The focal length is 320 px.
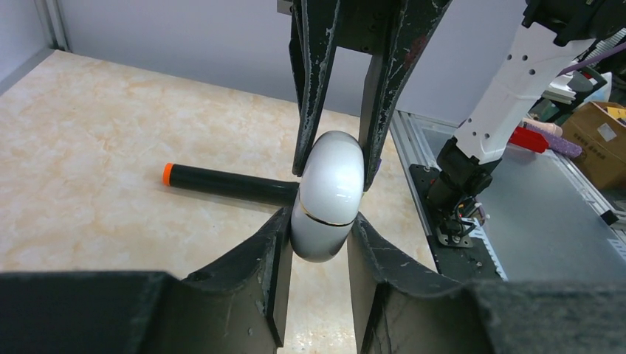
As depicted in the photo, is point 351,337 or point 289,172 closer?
point 351,337

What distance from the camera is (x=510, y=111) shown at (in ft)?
1.390

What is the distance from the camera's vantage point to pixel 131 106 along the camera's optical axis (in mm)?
562

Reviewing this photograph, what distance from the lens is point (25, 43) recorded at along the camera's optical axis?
58.2 centimetres

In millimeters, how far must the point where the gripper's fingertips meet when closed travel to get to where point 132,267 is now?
328

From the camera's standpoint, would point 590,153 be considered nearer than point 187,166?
No

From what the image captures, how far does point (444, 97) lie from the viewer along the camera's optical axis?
81.9cm

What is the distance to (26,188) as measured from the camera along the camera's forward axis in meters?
0.403

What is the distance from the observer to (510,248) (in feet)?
1.919

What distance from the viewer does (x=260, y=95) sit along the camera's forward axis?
772 millimetres

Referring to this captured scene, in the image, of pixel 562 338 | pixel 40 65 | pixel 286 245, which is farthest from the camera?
pixel 40 65

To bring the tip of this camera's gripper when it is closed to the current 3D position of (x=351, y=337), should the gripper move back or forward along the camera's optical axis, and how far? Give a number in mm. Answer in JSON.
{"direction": "forward", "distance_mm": 243}

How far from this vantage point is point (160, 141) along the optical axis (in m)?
0.526

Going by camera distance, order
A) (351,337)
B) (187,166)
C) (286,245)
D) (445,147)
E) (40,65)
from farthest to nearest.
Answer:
(40,65), (445,147), (187,166), (351,337), (286,245)

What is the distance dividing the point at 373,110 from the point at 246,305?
0.088 metres

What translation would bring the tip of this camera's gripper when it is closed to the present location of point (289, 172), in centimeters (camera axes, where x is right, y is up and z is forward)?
(-5.1, 2.6, 41.3)

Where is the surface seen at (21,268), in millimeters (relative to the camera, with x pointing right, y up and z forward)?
(-320, -99, 340)

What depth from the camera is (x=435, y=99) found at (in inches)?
32.29

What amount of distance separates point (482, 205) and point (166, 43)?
0.745m

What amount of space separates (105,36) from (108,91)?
17.2cm

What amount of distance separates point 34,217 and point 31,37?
0.426 m

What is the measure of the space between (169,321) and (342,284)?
422 millimetres

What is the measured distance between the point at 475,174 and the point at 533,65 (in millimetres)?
177

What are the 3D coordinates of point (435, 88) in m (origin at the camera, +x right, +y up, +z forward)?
(0.296, 0.222, 0.800)

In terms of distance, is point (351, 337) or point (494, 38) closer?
point (351, 337)

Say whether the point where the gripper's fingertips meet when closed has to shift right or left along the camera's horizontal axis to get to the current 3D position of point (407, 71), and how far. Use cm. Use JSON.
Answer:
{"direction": "right", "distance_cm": 3.4}

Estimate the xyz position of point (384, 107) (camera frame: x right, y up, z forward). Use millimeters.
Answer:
(26, 27, 124)
